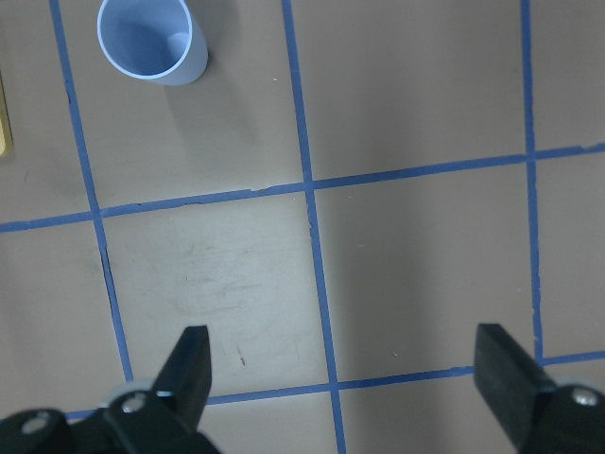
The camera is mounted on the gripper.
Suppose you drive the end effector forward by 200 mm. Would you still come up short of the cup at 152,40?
Yes
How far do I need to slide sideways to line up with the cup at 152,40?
17.9 cm left
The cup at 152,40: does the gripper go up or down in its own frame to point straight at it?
Up
